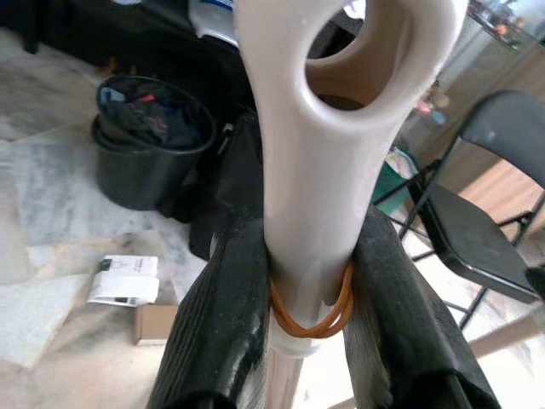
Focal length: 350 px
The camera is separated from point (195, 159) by 901 mm.
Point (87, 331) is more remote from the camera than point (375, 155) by 674 mm.
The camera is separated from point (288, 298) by 80 mm.
